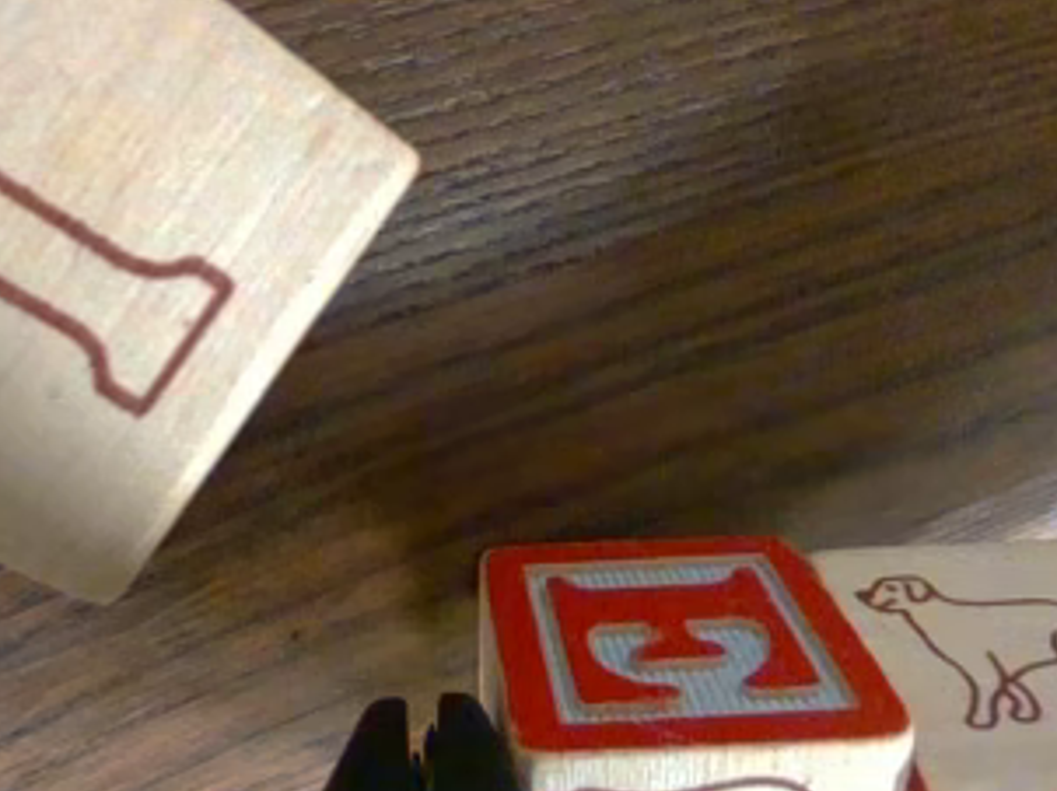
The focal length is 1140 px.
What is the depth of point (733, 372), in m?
0.114
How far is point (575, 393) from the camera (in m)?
0.107
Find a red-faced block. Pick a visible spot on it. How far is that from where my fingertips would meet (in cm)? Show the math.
Where the fingertips would meet: pixel (425, 758), depth ≈ 9.5 cm
Red-faced block: pixel (687, 691), depth ≈ 8.7 cm
Ahead = object depth - fingertip depth = 8.7 - 9.5 = -0.8 cm
Right of the fingertips ≈ 2.0 cm
Down from the fingertips ≈ -0.8 cm
Straight-line distance = √(ahead² + right² + down²) = √((-0.8)² + 2.0² + (-0.8)²) = 2.3 cm
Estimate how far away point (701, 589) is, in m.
0.098
